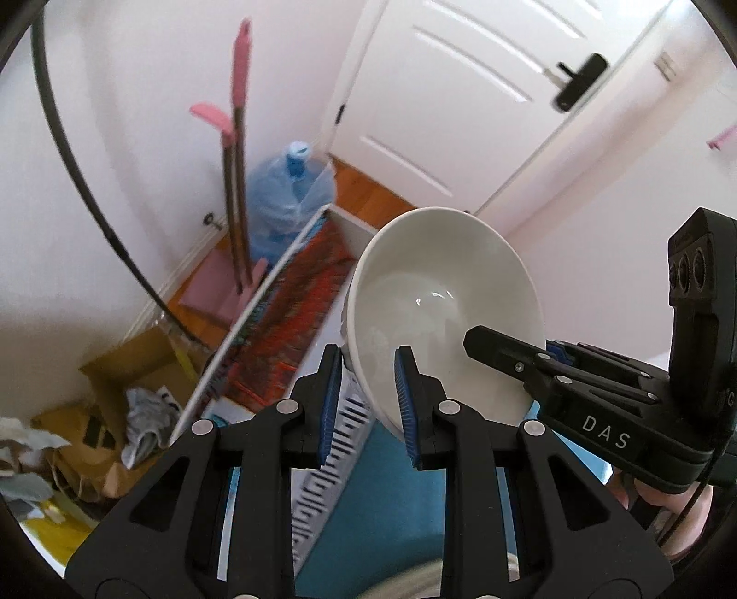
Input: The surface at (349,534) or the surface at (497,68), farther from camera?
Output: The surface at (497,68).
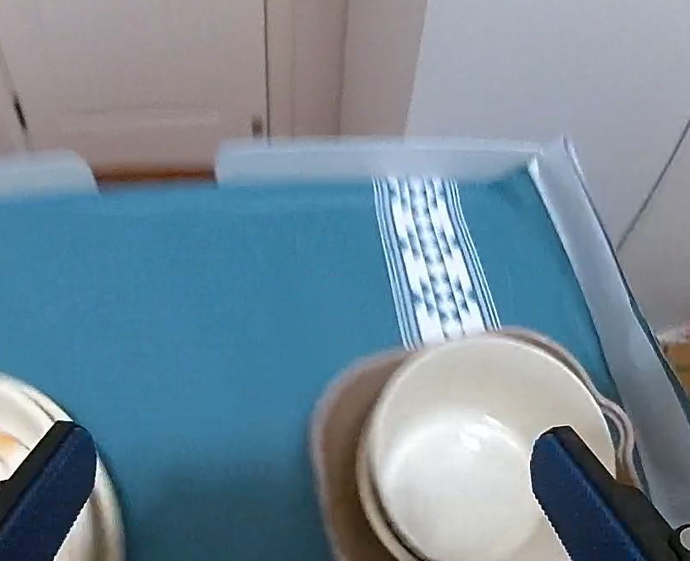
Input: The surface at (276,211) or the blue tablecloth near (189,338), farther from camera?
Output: The surface at (276,211).
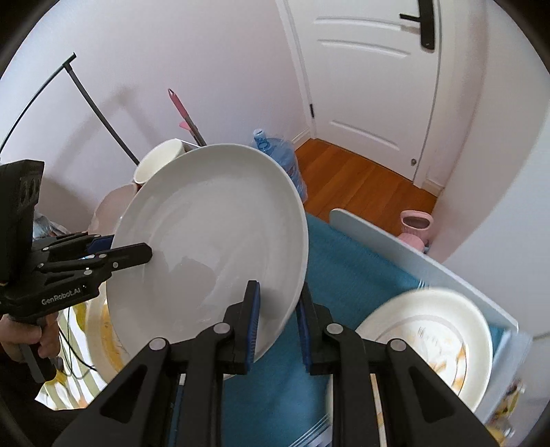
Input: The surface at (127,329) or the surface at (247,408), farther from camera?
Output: The surface at (247,408).
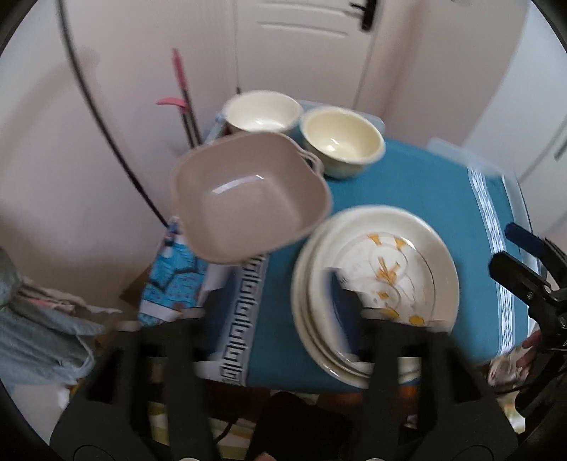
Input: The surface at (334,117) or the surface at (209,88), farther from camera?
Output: The surface at (209,88).
